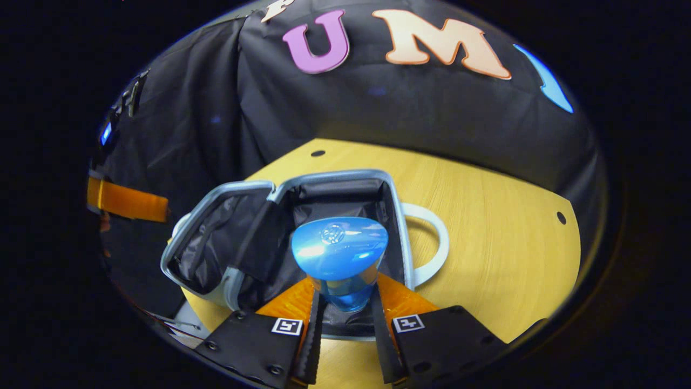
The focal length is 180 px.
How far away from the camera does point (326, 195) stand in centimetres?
35.3

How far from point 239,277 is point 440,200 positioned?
0.403 m

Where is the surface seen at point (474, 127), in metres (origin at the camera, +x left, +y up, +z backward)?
(-0.375, 0.238, -0.349)

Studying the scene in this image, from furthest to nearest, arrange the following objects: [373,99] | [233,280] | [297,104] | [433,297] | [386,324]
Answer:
[297,104]
[373,99]
[433,297]
[233,280]
[386,324]

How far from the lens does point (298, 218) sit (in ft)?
1.091

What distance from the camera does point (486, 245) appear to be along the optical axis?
0.228 meters

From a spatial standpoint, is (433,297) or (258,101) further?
(258,101)

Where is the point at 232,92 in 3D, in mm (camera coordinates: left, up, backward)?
(635, 695, -633)

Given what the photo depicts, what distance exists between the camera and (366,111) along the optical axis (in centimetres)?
50.7

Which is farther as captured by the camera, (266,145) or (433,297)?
(266,145)

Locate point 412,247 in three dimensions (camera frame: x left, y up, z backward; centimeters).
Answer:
(-11.5, -9.0, -27.0)

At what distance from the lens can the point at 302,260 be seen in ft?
0.212

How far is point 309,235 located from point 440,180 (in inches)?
16.60

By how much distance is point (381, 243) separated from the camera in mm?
66

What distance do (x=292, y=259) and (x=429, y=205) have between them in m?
0.296

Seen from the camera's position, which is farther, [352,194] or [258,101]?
[258,101]

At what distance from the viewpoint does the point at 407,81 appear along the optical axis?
0.364 metres

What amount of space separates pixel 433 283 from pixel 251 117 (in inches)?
43.51

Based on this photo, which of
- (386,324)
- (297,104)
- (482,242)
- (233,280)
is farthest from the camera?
(297,104)

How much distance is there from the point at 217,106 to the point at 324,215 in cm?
94.2

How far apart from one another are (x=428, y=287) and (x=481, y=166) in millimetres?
458

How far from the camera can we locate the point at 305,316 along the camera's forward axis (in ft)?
0.234

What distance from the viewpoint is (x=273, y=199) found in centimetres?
29.5
